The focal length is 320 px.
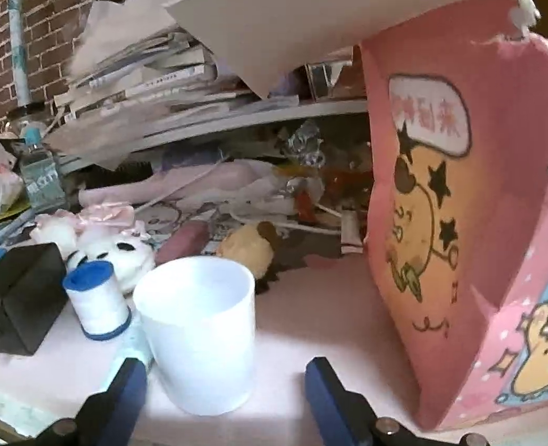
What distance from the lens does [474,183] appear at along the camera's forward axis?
0.260 ft

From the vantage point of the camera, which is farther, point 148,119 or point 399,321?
point 148,119

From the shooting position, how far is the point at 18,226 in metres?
0.299

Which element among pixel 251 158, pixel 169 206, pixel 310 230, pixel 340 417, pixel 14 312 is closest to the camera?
pixel 340 417

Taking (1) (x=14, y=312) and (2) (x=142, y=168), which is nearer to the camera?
(1) (x=14, y=312)

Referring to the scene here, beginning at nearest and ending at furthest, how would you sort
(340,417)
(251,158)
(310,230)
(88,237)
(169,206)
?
(340,417) → (88,237) → (310,230) → (169,206) → (251,158)

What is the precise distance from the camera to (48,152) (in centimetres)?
31.2

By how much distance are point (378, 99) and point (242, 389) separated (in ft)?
0.496

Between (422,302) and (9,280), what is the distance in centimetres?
20.0

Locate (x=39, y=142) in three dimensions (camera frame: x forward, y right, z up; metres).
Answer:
(0.308, -0.276, 0.113)

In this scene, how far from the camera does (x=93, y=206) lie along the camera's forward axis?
0.844ft

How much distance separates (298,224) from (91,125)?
312 mm

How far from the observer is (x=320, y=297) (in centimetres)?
17.9

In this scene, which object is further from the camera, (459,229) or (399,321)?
(399,321)

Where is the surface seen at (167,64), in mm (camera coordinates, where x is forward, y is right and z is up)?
(411, -143, 237)

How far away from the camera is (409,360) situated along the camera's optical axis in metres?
0.132

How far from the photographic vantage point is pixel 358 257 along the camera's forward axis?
8.54 inches

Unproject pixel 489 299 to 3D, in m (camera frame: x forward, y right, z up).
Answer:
(0.072, 0.060, -0.017)

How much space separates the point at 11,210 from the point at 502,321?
48.2cm

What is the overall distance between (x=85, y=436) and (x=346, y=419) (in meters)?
0.071

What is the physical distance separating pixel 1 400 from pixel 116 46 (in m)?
0.524

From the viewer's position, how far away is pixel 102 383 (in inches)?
4.63

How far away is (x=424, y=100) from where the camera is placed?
9.8cm
